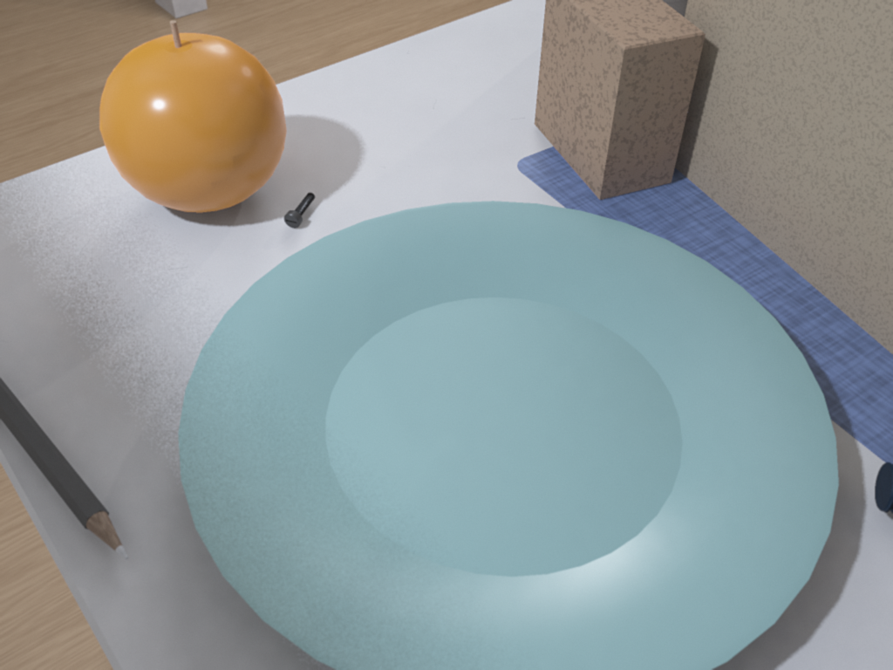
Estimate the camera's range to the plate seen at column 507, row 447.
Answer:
approximately 289 mm
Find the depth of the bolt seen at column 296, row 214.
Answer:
approximately 372 mm
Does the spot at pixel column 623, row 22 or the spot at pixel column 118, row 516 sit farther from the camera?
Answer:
the spot at pixel column 623, row 22
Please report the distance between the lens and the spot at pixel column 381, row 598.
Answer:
approximately 242 mm
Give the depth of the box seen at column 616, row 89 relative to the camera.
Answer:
approximately 354 mm
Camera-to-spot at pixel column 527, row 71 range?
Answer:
approximately 476 mm
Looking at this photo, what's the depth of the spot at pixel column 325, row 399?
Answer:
approximately 302 mm
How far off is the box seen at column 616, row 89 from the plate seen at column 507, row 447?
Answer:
approximately 159 mm
